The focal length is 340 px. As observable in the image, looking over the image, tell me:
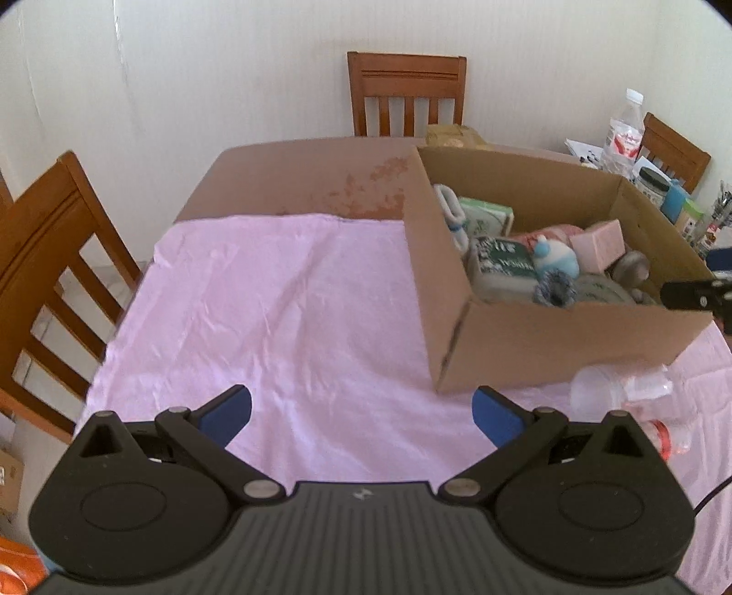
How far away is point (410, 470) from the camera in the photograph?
8.15 inches

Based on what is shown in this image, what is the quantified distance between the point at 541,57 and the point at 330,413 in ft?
4.230

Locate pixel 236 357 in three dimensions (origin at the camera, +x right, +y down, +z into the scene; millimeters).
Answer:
(-101, 40, 259)

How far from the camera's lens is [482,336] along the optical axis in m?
0.187

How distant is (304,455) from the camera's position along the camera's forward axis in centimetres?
21.3

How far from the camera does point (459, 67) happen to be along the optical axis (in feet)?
2.810

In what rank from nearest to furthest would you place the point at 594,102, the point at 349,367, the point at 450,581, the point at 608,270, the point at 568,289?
the point at 450,581 → the point at 568,289 → the point at 349,367 → the point at 608,270 → the point at 594,102

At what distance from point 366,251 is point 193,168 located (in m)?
1.058

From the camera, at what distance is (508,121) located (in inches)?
40.08

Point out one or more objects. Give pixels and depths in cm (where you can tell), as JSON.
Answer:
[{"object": "pink cloth", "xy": [284, 298], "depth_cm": 30.5}, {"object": "box", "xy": [549, 347], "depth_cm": 19.2}, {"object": "clear plastic bottle", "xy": [617, 393]}, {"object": "table", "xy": [298, 179], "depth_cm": 47.6}]

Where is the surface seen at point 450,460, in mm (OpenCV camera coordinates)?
(60, 104, 211)

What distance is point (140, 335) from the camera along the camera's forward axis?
274mm

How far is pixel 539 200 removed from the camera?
1.131 ft

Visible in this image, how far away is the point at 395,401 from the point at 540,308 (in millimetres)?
125

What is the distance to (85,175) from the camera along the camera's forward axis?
39.6cm

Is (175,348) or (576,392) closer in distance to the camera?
(576,392)

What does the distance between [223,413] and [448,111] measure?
3.774ft

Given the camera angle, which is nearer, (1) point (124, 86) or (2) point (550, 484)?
(2) point (550, 484)
